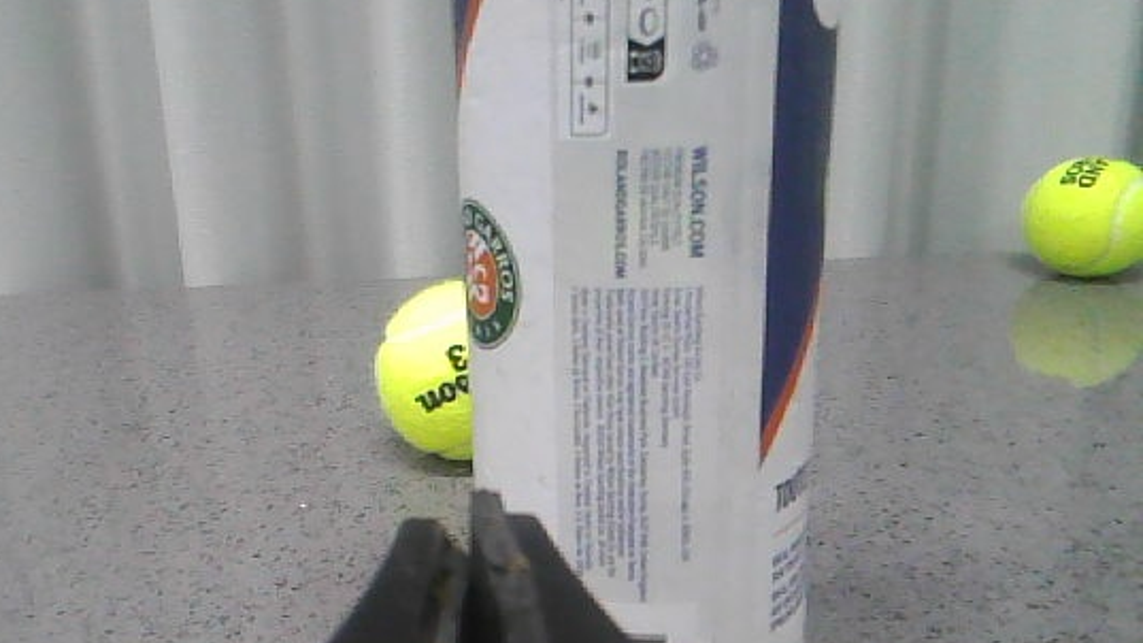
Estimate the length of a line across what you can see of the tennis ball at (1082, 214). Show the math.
Physical size ≈ 6.3 cm
Edge pixels: (1082, 158), (1082, 275)
Size in the image = 275 − 158 = 117 px
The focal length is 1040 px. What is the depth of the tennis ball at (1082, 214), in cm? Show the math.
Depth = focal length × physical size ÷ size in the image = 1040 × 6.3 ÷ 117 = 56.0 cm
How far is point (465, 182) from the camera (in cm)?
20.8
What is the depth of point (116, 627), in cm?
30.5
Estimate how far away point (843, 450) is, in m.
0.392
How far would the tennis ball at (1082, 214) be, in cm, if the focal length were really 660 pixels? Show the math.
Depth = focal length × physical size ÷ size in the image = 660 × 6.3 ÷ 117 = 35.5 cm
